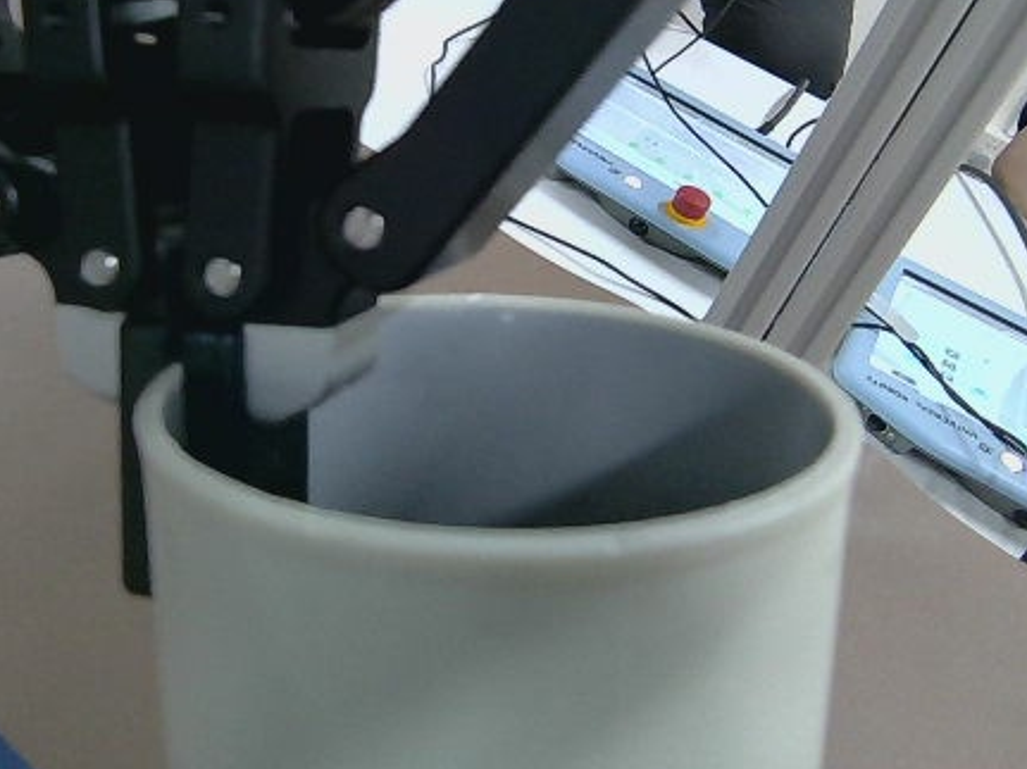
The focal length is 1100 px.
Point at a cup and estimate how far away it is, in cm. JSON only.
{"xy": [472, 620], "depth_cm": 11.3}
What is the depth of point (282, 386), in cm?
14.5
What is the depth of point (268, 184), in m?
0.14
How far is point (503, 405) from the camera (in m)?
0.18
